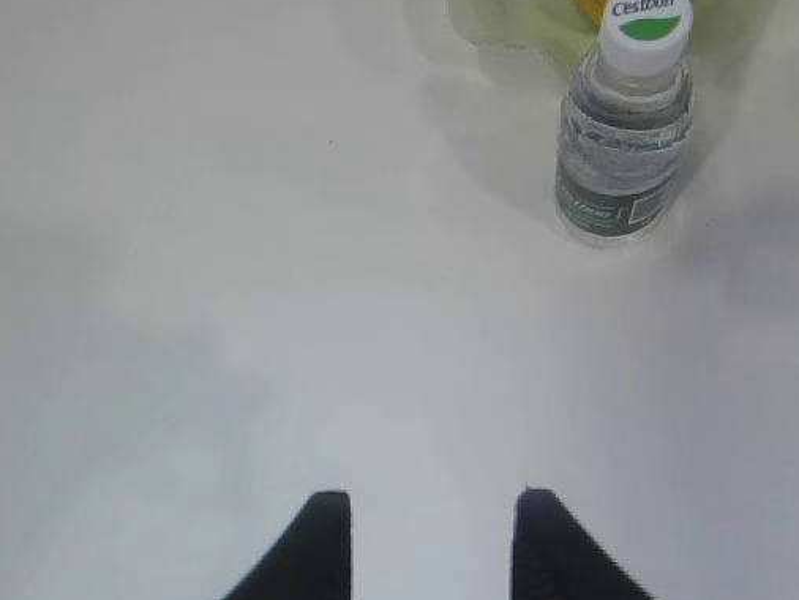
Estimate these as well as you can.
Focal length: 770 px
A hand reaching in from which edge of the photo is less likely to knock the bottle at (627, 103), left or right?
Left.

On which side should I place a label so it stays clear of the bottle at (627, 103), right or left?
Left.

